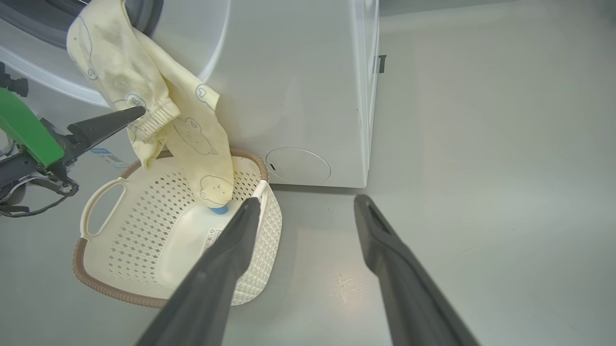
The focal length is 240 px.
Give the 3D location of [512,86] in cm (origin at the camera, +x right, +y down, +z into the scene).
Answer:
(43.6, -17.8, 49.0)

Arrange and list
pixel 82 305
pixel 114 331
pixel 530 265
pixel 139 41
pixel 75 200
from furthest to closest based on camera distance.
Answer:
pixel 75 200
pixel 82 305
pixel 114 331
pixel 530 265
pixel 139 41

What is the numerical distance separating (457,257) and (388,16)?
0.750m

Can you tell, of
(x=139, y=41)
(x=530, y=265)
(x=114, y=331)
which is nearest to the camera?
(x=139, y=41)

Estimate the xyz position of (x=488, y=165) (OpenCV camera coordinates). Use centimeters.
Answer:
(31.4, -0.9, 40.5)

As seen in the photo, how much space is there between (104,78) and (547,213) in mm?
620

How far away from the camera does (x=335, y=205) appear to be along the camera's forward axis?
16.88 inches

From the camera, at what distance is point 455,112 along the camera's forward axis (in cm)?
48.5

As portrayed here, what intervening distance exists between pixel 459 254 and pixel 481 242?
39mm

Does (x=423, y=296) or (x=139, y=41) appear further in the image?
(x=139, y=41)

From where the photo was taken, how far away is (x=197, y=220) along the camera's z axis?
1.600ft

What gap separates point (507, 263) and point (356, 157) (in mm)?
254

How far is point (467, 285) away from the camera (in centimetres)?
31.5

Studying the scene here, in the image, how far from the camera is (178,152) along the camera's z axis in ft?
1.238

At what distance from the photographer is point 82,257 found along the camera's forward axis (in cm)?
33.5

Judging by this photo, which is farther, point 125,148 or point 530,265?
point 125,148

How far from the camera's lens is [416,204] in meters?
0.397

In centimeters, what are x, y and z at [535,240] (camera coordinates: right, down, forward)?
(32.4, 10.0, 32.5)

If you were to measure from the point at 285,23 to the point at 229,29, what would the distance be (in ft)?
0.179

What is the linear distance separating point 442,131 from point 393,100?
0.135 meters

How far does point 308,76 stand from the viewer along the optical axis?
23.9 cm

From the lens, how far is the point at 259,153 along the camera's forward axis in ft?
1.232

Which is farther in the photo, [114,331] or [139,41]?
[114,331]
